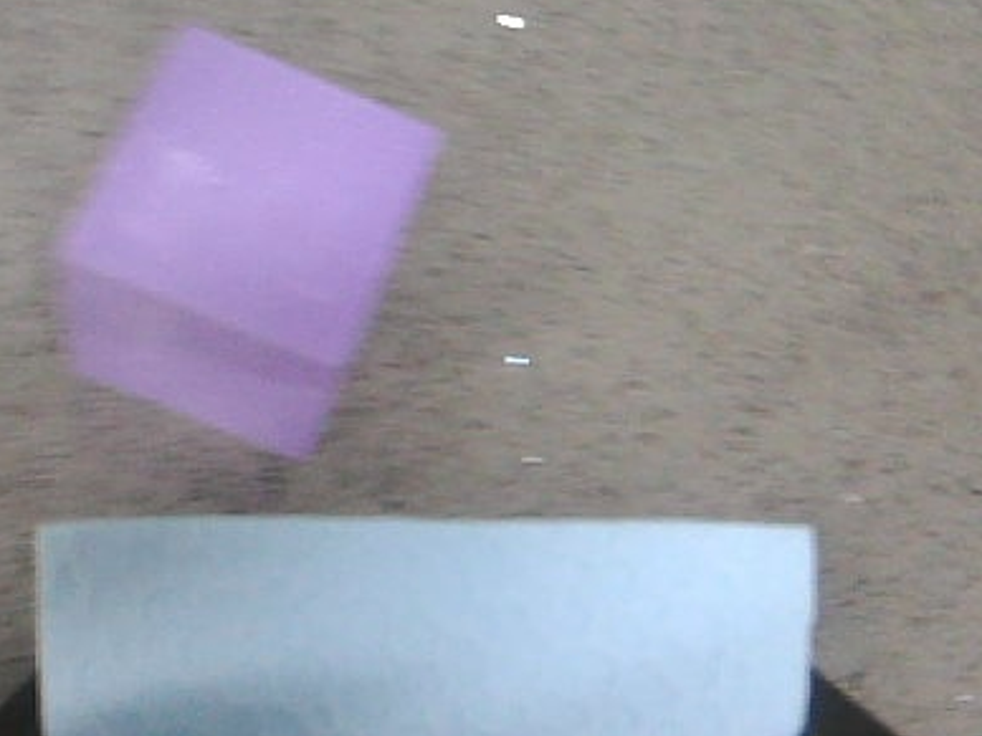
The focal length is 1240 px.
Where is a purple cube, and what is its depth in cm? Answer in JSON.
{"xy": [231, 241], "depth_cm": 24.4}
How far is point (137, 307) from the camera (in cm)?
24.6
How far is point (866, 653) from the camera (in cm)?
31.1
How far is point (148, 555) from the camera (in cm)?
9.3
